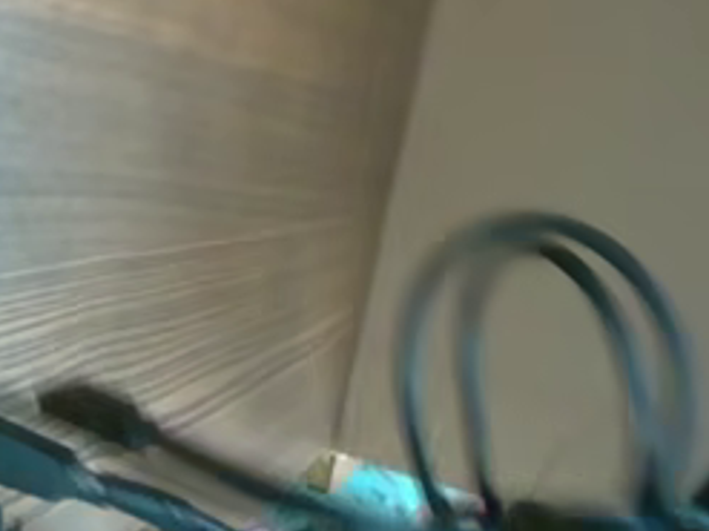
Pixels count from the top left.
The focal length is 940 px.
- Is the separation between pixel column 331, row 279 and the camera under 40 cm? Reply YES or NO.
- NO
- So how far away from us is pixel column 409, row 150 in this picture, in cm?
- About 100.8 cm.
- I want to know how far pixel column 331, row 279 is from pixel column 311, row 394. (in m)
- Roughly 0.120 m in a straight line.
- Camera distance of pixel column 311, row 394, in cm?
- Roughly 92.8 cm from the viewpoint.
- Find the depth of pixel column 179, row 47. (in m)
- That's 0.507 m.
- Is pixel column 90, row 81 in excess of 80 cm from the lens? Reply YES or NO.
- NO
